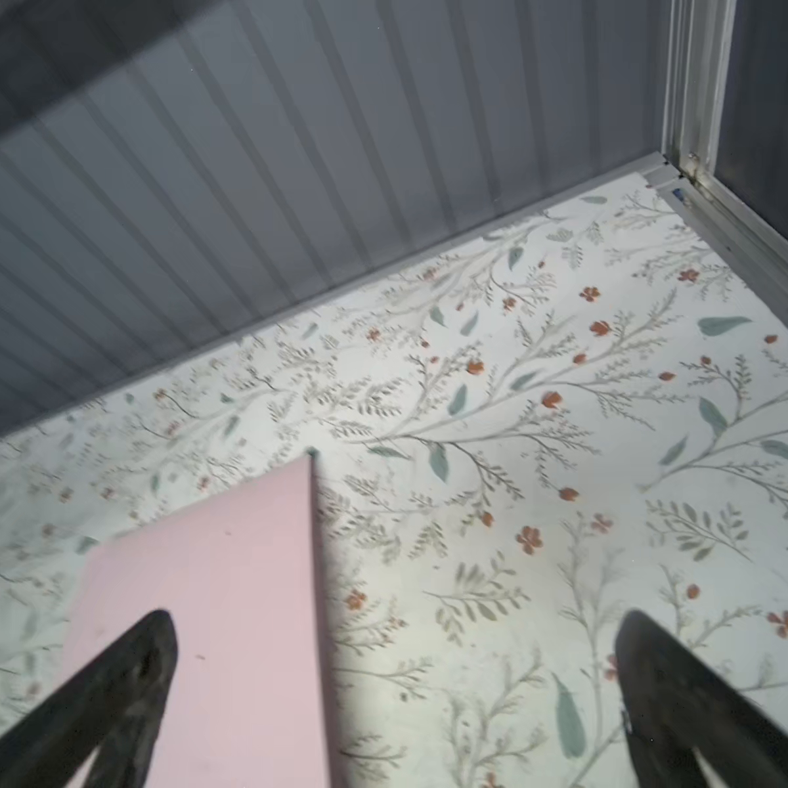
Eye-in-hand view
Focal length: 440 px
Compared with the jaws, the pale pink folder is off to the left.
